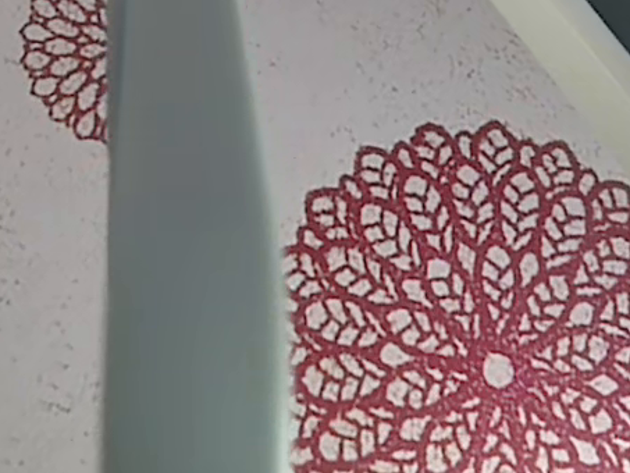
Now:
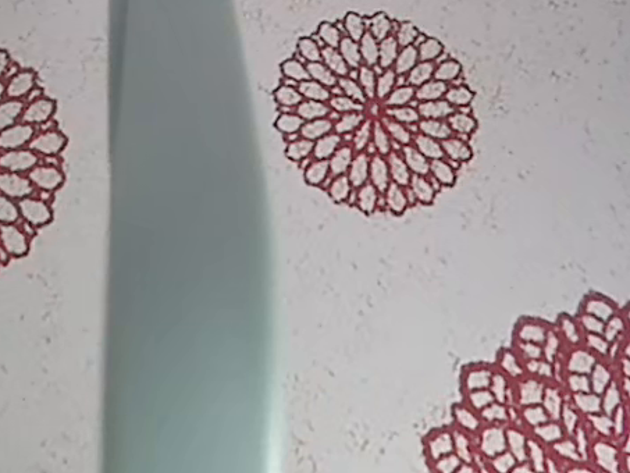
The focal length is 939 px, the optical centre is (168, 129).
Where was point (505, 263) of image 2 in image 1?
[281, 149]
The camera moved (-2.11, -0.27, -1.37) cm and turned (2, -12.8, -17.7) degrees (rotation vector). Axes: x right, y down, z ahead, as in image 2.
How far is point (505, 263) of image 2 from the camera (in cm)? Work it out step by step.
In image 1: (281, 149)
Lens distortion: small, but non-square pixels can throw off triangulation
Estimated depth ≈ 73.5 cm
